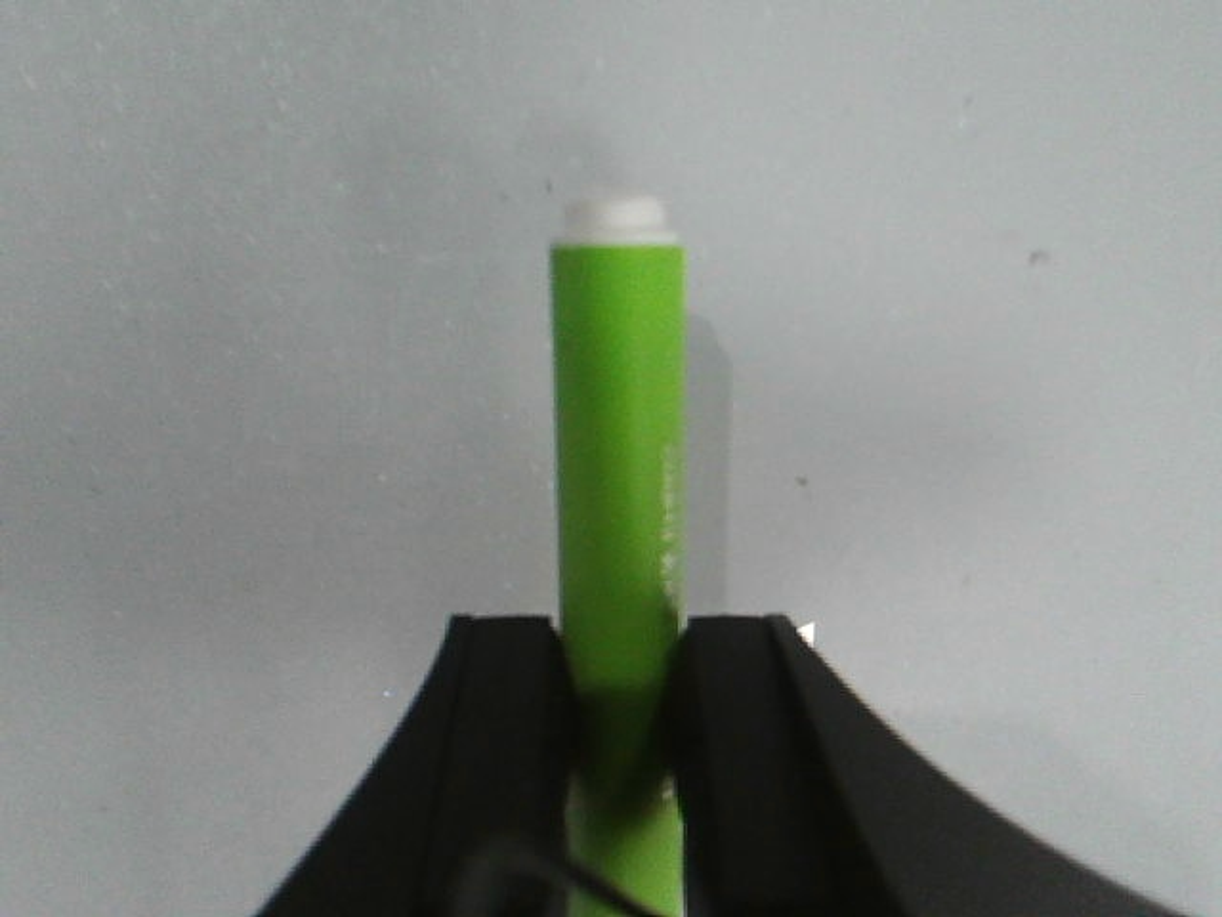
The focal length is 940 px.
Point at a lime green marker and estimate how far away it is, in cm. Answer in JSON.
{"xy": [617, 258], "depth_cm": 9.5}
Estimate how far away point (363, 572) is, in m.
0.135
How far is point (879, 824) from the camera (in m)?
0.075
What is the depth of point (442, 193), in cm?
12.7
